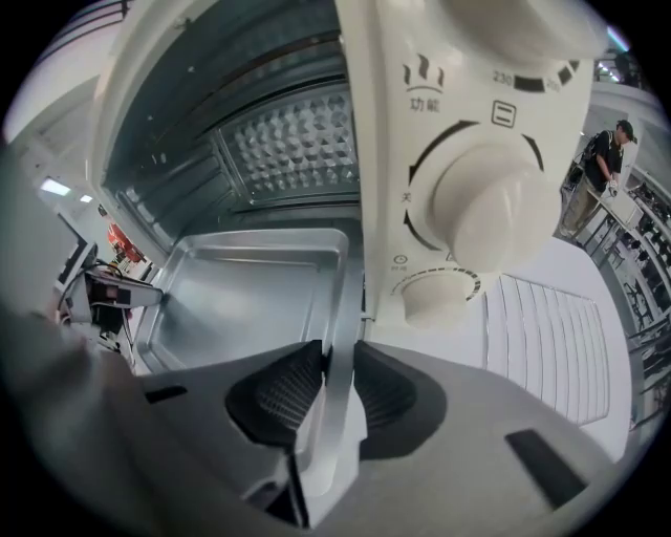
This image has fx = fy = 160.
How do pixel (355, 264) and pixel (268, 170) compare, which is closer to the camera?
pixel (355, 264)
Determine the additional camera distance of pixel (234, 176) over pixel (476, 286). Use cm. Digits only.
22.7
camera to pixel (347, 143) longer than camera to pixel (358, 317)?
Yes
please estimate depth for pixel (414, 130)
Use cm. Digits only.
3.1
How much is the distance from pixel (355, 264) to pixel (347, 143)? Use cm. Digits only.
23.0
